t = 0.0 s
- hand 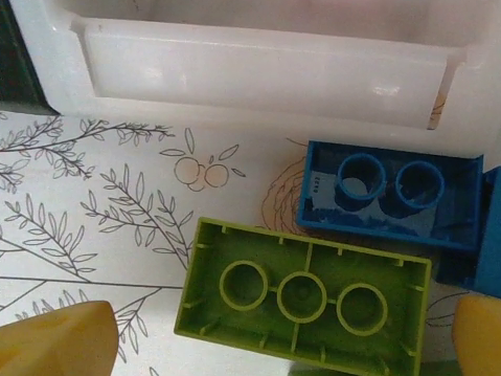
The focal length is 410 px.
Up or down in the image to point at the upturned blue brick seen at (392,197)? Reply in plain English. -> Go up to aim at the upturned blue brick seen at (392,197).
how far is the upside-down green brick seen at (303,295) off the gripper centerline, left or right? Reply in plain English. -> Just about 0.2 inches to the right.
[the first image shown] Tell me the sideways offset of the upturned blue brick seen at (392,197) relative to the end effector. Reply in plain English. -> Maybe 1.2 inches to the right.
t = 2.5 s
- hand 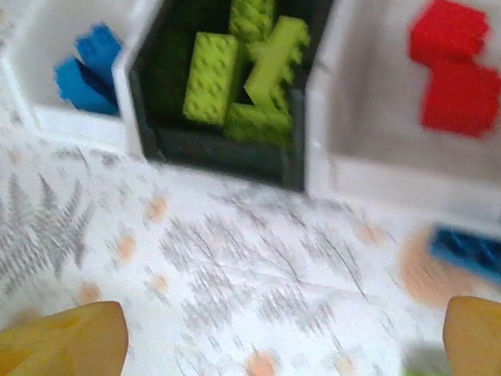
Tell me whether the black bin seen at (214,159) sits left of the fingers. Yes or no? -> Yes
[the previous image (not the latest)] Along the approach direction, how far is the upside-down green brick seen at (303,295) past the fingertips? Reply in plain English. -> About 0.6 inches along the axis.
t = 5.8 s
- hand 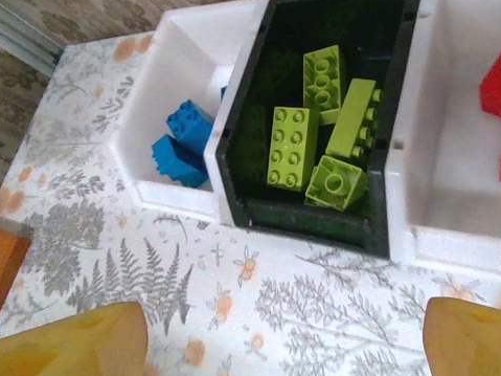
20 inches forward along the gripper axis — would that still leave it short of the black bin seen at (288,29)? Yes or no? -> No
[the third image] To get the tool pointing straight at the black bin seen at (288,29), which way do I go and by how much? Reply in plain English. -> 0.3 inches to the right and 1.2 inches up.
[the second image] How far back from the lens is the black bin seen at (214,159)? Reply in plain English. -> About 10.5 inches from the camera.
